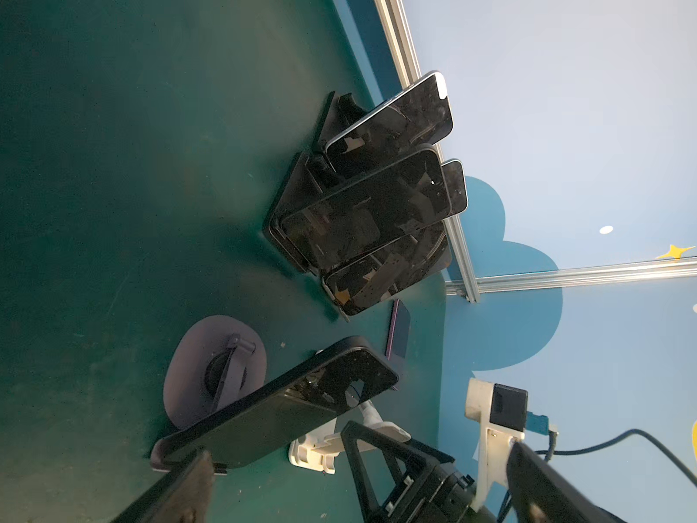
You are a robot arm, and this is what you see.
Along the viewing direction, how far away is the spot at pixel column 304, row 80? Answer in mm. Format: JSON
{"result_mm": 356}

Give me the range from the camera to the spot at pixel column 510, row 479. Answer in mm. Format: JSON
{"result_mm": 83}

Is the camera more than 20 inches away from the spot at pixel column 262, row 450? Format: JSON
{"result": false}

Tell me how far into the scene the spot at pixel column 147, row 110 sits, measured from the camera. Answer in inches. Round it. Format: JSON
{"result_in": 8}

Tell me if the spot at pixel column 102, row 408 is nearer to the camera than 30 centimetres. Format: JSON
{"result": true}

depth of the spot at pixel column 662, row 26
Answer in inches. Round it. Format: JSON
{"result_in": 16}

